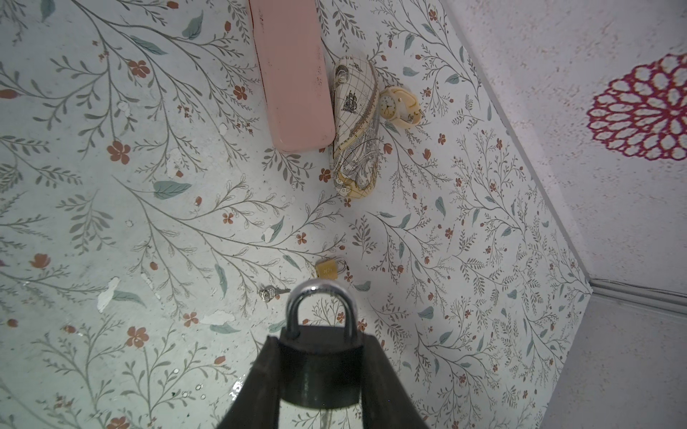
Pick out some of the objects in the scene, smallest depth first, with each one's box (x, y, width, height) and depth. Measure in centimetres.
1. pink rectangular case: [249, 0, 86, 152]; 24.8 cm
2. patterned fabric pouch: [331, 55, 49, 143]; 27.5 cm
3. small metal key: [259, 285, 32, 18]; 27.7 cm
4. small brass padlock: [316, 259, 22, 21]; 29.7 cm

